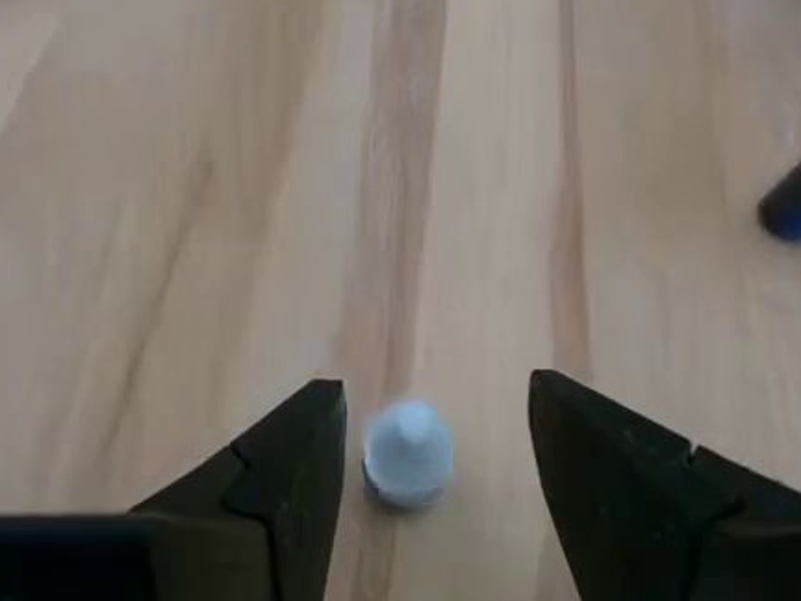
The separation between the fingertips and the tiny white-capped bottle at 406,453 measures 1.4 cm.
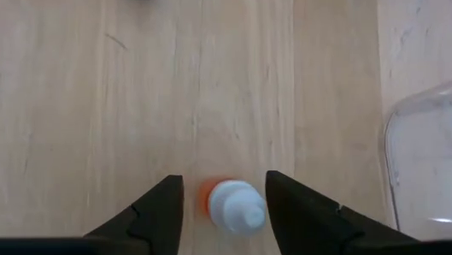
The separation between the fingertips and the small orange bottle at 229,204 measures 2.3 cm.
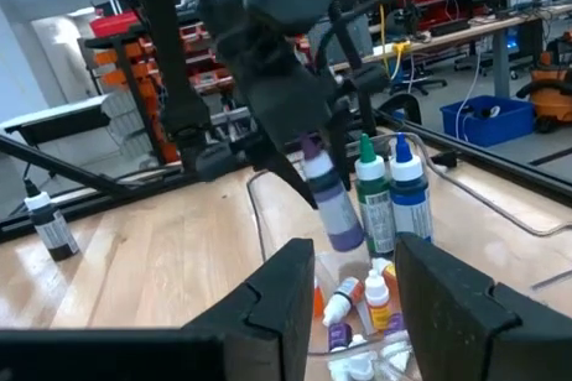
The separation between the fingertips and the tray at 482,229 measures 32.0 cm.
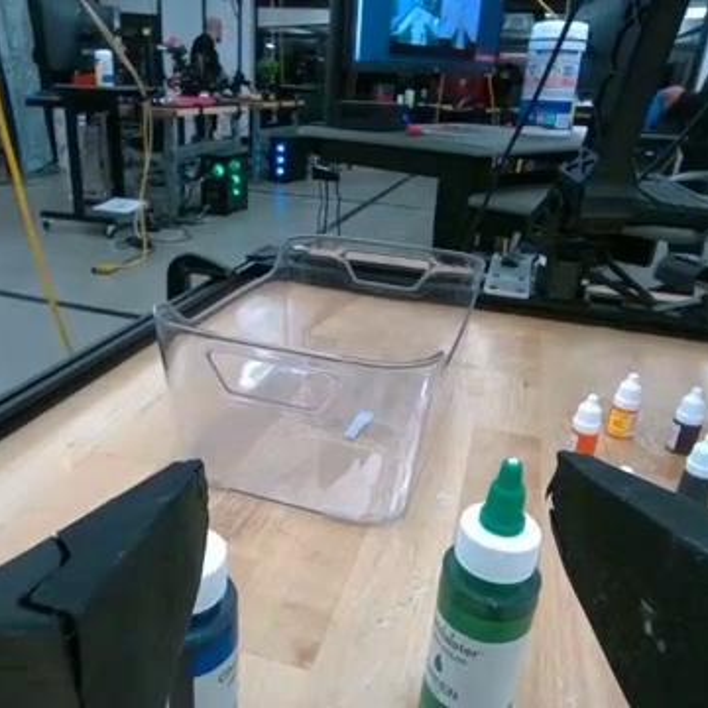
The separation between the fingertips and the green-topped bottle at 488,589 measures 12.6 cm.
